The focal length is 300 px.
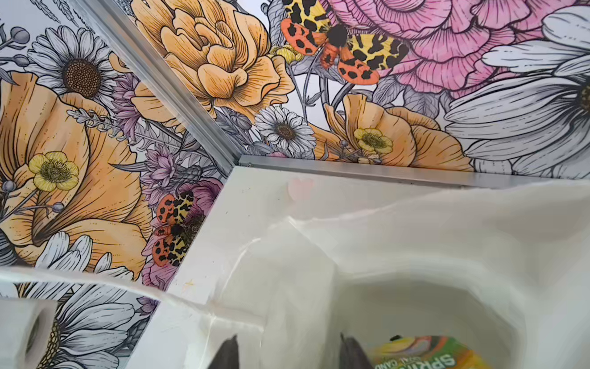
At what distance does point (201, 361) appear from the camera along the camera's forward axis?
0.154m

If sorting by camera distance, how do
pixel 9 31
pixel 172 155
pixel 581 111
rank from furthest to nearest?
pixel 172 155, pixel 9 31, pixel 581 111

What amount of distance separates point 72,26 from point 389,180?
537mm

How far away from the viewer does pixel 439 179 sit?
0.449 m

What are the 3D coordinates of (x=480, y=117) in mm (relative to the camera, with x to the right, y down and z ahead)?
(220, -74, 361)

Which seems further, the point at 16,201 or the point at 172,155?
the point at 172,155

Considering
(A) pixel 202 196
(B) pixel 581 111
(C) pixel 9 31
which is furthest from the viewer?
(A) pixel 202 196

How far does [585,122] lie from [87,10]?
0.661m

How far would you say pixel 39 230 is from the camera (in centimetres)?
43.7

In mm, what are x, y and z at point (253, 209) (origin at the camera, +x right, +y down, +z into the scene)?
(-81, 46, 572)

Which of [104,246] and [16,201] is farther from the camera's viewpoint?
[104,246]

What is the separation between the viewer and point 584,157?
0.348 metres

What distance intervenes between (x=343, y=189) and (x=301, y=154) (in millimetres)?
142

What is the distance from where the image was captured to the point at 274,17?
1.207 ft

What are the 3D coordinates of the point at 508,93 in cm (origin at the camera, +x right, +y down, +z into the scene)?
(22.6, -9.1, 32.3)

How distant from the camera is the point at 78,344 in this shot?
496 mm

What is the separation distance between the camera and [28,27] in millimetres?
405

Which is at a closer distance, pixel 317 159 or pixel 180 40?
pixel 180 40

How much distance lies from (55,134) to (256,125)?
323 millimetres

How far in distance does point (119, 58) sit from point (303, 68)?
32.8cm

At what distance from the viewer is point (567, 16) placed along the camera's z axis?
0.251 m

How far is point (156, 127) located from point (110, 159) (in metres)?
0.101

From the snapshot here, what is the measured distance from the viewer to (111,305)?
53.4 centimetres
